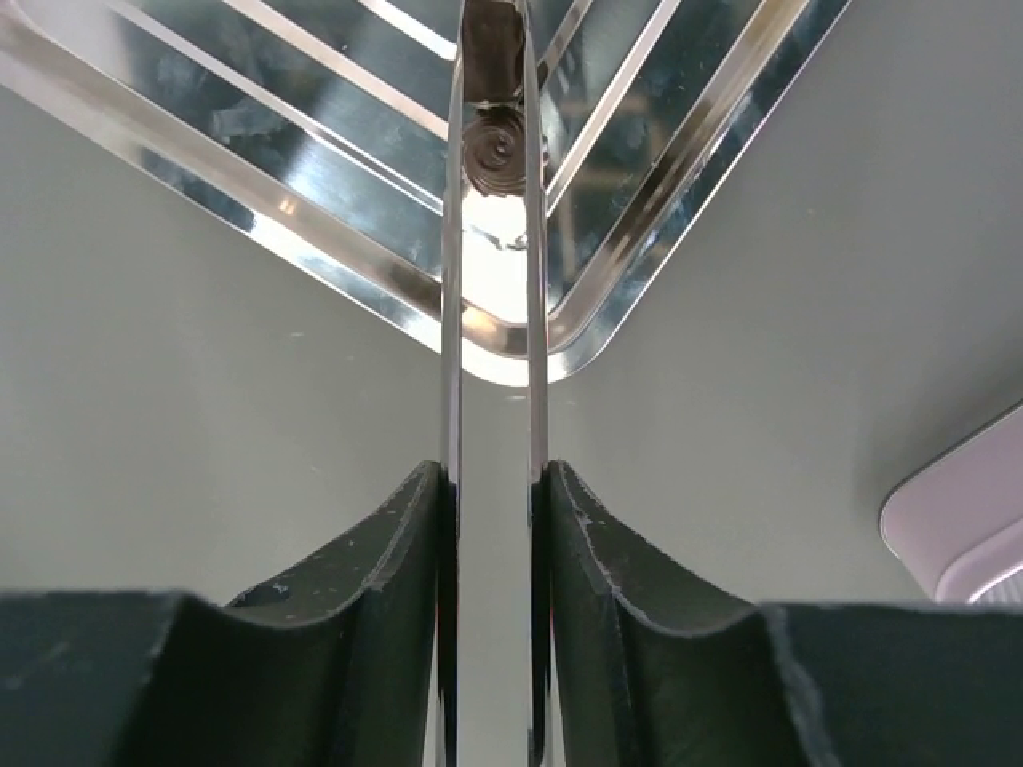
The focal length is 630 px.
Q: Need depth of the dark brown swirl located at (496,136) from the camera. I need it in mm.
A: Approximately 191 mm
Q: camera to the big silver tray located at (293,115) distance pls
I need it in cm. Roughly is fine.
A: Approximately 21 cm
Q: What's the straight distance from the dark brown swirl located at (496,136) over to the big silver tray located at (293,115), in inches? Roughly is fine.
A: Approximately 3 in
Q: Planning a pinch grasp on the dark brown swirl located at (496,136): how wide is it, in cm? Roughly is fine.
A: Approximately 2 cm
